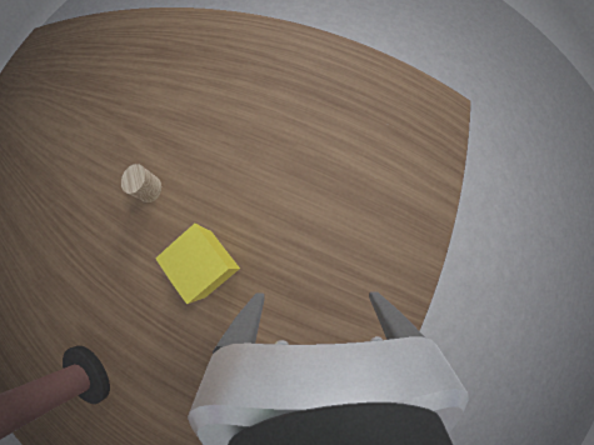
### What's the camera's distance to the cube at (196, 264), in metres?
About 0.213 metres.

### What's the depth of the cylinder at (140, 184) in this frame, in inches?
About 9.3 inches.

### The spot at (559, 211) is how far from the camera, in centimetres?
About 100.5 centimetres.

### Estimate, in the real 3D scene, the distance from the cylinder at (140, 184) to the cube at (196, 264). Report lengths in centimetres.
About 11.8 centimetres.

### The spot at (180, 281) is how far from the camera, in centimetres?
About 20.9 centimetres.

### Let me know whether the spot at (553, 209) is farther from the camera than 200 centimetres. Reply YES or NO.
NO.

